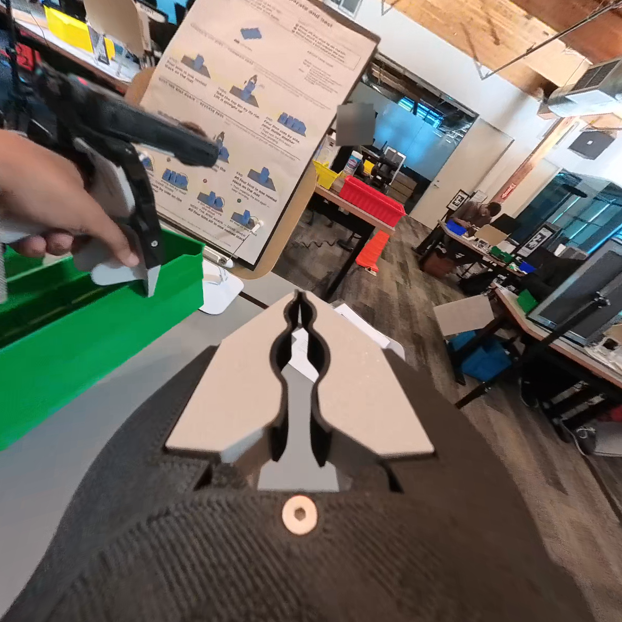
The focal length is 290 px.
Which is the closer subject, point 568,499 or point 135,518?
point 135,518

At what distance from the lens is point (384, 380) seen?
83 millimetres

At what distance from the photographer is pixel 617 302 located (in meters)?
0.962

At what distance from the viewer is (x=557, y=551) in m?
1.507

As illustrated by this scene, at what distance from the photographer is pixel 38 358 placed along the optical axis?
216 millimetres

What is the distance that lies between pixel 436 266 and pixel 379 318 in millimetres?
2330

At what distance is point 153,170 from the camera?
470 millimetres

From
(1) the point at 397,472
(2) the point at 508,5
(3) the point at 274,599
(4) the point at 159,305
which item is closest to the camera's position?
(3) the point at 274,599

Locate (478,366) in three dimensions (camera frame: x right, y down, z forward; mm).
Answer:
(1418, 477, 2472)

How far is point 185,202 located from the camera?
0.477 metres

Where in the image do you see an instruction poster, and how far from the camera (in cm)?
[256, 118], 47.0 cm

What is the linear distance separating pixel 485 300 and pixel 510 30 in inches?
204.08

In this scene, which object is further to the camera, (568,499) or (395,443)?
(568,499)

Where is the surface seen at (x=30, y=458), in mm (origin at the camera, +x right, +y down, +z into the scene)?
(-301, 158, 290)

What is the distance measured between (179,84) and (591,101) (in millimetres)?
5418

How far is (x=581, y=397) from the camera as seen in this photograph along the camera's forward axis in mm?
2477

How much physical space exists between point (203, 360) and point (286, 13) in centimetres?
64.9

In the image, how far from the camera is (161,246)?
0.256 meters
